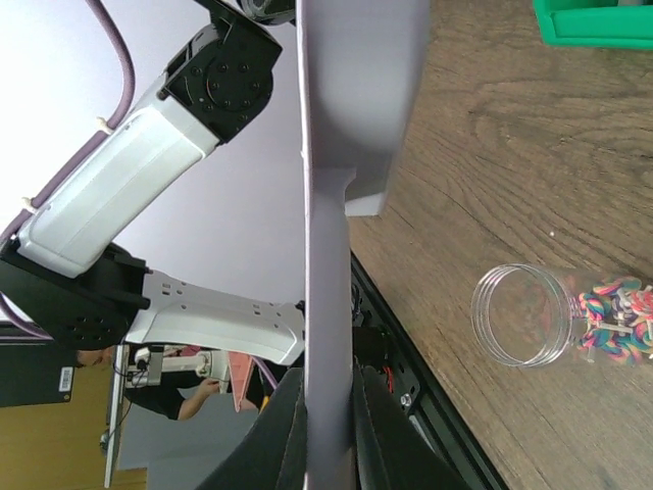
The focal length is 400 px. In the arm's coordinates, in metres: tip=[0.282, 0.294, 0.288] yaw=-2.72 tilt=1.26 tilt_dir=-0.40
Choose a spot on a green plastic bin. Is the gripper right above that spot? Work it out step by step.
Green plastic bin: at (569, 22)
Spot straight below the gripper: right of the picture
Error right in the picture ≈ -0.043 m
Error up in the picture ≈ 0.270 m
Picture right, in the arm's axes = (cos(yaw), sin(yaw)) = (cos(-2.72), sin(-2.72)) = (-0.912, -0.409)
Picture up, in the arm's axes = (-sin(yaw), cos(yaw)) = (0.409, -0.912)
Move = error right × picture right + error up × picture up = -0.043 × (-0.912, -0.409) + 0.270 × (0.409, -0.912) = (0.150, -0.229) m
New position = tip + move = (0.282, 0.294) + (0.150, -0.229) = (0.432, 0.065) m
Distance to move = √(0.150² + (-0.229)²) = 0.274 m
Lined up (within 0.02 m)? 0.274 ≥ 0.02, so no
